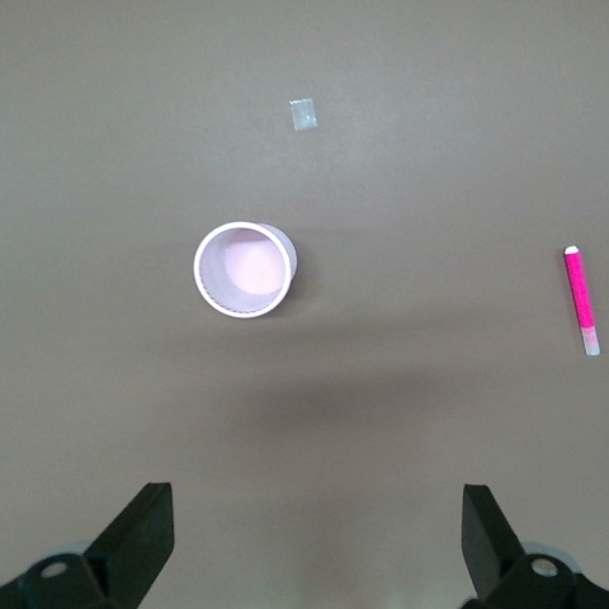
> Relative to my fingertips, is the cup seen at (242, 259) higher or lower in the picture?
higher
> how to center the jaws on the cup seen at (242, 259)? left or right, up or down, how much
left by 0.110 metres, up by 0.085 metres
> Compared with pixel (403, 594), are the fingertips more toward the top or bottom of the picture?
top
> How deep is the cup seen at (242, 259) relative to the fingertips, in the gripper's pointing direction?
0.391 metres
